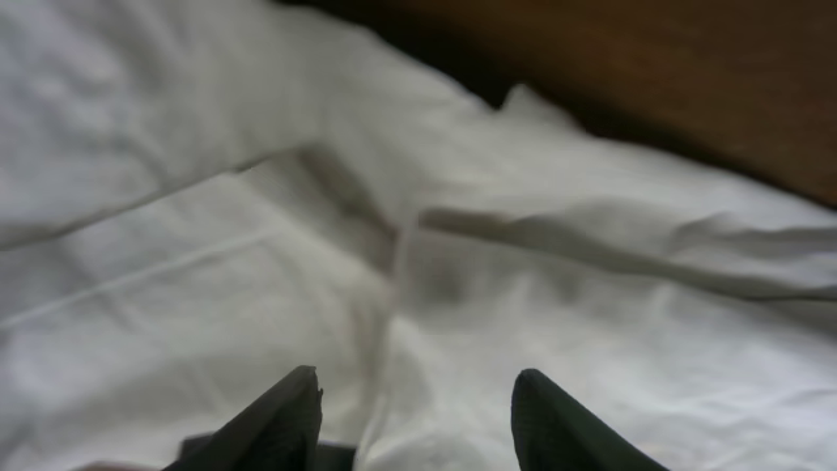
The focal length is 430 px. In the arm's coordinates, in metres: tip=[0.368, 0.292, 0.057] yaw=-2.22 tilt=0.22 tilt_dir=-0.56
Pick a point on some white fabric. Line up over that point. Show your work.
White fabric: pixel (606, 266)
Where the gripper would land: (416, 332)
Gap right in the picture ≈ 0.057 m
Gap up in the picture ≈ 0.018 m
Picture right, in the arm's axes = (cos(yaw), sin(yaw)) = (cos(-2.22), sin(-2.22)) = (-0.605, -0.797)
Picture up, in the arm's axes = (-sin(yaw), cos(yaw)) = (0.797, -0.605)
Move = gap right × picture right + gap up × picture up = 0.057 × (-0.605, -0.797) + 0.018 × (0.797, -0.605) = (-0.020, -0.056) m
Target = tip + move = (0.368, 0.292) + (-0.020, -0.056) = (0.348, 0.236) m
Length of the move = √((-0.020)² + (-0.056)²) = 0.059 m
Lined up before the move (within 0.02 m)? 0.059 ≥ 0.02, so no
